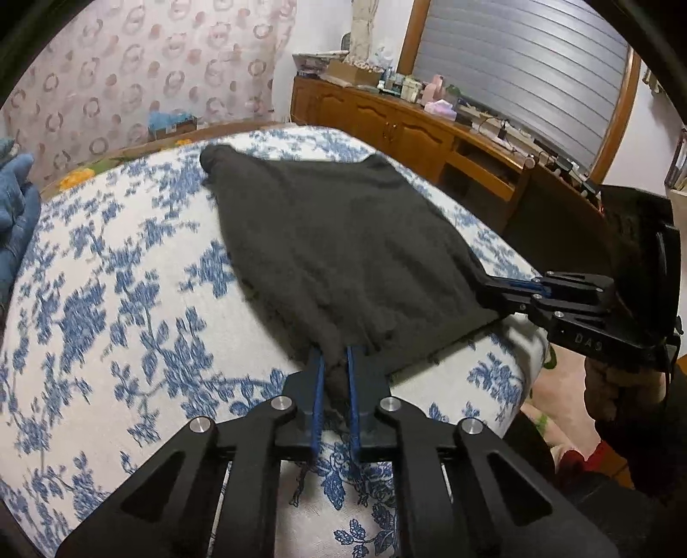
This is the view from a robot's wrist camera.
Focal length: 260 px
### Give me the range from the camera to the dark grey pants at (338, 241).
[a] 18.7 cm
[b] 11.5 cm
a

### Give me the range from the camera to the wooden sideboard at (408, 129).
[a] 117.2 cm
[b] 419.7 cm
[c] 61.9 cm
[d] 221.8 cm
a

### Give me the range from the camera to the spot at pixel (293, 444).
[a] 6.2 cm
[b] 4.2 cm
a

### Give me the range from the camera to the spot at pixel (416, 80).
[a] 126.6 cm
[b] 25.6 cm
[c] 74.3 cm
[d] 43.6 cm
a

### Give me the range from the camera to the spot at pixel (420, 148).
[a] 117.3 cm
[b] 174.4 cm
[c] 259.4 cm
a

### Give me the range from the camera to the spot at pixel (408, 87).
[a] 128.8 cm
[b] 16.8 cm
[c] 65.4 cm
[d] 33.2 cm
a

